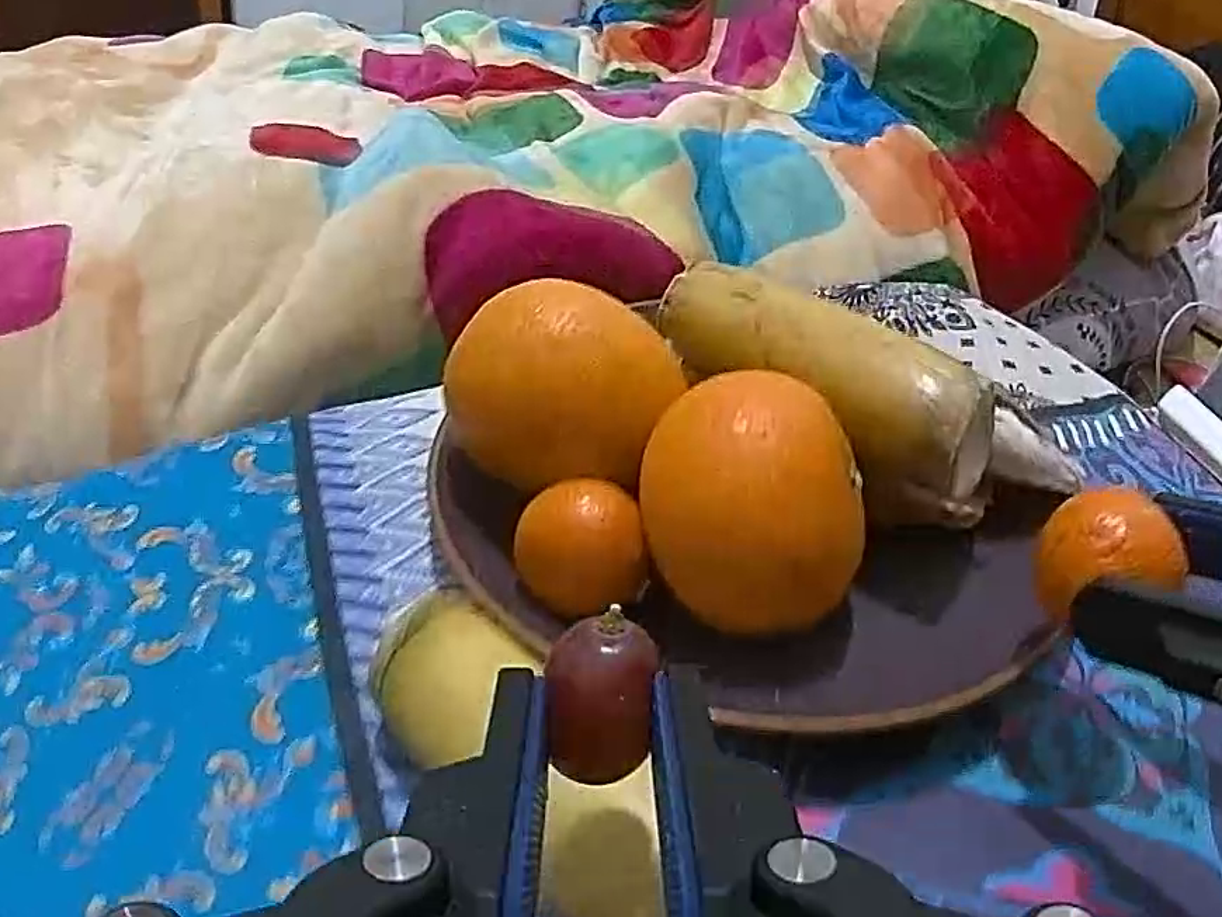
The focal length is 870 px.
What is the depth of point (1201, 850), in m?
0.16
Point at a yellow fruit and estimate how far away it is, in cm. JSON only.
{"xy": [460, 678], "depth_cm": 17.2}
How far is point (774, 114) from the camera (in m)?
0.68
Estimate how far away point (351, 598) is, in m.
0.23
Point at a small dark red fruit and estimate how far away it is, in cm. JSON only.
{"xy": [601, 712], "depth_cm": 11.5}
